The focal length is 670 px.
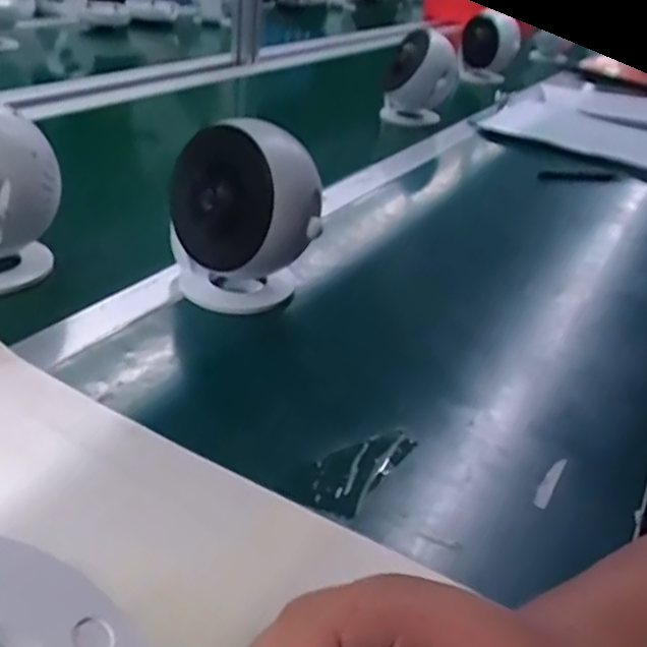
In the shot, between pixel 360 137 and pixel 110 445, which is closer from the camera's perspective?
pixel 110 445

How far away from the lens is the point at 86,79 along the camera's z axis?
56.42 inches

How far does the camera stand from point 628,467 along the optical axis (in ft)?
1.353

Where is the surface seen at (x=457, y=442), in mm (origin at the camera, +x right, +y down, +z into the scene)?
(82, 73, 412)

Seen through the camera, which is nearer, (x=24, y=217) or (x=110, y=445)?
(x=110, y=445)

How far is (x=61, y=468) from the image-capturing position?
35.8 centimetres

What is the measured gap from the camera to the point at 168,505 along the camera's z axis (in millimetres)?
351

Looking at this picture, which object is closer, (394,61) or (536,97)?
(394,61)

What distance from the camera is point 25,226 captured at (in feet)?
1.580

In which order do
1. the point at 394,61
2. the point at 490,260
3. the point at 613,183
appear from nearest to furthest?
the point at 490,260 < the point at 613,183 < the point at 394,61

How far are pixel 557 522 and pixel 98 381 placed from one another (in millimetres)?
287

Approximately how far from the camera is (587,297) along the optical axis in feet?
1.954

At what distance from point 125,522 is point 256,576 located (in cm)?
7.3

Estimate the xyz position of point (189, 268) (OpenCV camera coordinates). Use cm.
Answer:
(-10.7, -4.4, 53.9)

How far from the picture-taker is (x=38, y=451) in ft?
1.198

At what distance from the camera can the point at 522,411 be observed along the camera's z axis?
0.439m

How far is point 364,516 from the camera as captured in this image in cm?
35.4

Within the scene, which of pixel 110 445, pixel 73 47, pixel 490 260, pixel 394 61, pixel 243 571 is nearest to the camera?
pixel 243 571

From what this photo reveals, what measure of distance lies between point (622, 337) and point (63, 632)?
0.493 m

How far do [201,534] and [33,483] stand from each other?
0.306 feet

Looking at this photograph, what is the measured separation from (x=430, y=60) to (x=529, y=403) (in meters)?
0.638

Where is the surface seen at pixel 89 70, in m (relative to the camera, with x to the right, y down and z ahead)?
(-0.508, -0.548, 1.457)

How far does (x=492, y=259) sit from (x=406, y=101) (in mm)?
453
